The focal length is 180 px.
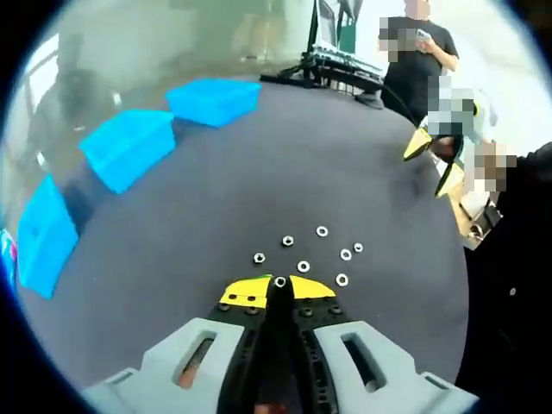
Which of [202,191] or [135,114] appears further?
[135,114]

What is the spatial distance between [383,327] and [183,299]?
0.492ft

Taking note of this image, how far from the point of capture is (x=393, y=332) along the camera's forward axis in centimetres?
9.4

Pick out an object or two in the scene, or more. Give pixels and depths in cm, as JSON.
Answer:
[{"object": "dark desk", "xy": [259, 172], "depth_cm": 19.9}, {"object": "nut", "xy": [279, 282], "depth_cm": 12.3}]

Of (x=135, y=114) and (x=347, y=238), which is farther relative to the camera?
(x=135, y=114)

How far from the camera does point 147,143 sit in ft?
0.556

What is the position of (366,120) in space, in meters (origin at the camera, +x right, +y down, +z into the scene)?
(0.203, -0.191, 0.374)

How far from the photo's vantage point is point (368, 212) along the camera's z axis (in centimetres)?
17.7

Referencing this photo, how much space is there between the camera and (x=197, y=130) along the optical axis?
259mm

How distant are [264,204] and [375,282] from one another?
0.121m

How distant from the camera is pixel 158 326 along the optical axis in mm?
83

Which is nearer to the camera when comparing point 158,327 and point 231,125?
point 158,327

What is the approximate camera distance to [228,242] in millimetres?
139

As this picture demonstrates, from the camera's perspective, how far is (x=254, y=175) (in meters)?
0.196

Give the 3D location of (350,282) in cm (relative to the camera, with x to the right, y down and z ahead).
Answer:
(5.3, 6.4, 12.5)

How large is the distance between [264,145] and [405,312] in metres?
0.249

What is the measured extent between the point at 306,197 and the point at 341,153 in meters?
0.108

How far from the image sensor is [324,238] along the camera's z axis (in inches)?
5.95
